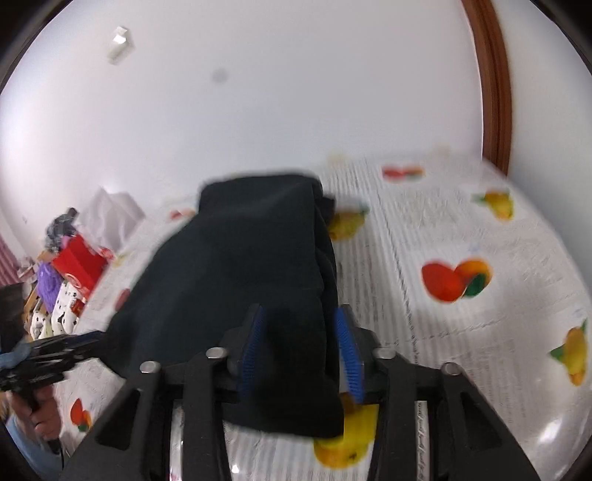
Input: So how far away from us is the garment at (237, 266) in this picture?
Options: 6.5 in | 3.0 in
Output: 6.5 in
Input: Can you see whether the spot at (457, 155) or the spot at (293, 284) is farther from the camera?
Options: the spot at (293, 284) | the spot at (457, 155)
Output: the spot at (457, 155)
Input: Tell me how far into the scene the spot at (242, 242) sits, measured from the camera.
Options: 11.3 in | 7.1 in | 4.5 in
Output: 7.1 in
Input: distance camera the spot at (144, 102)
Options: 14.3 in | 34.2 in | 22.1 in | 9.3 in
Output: 14.3 in
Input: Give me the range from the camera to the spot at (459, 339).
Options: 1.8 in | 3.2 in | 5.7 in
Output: 5.7 in
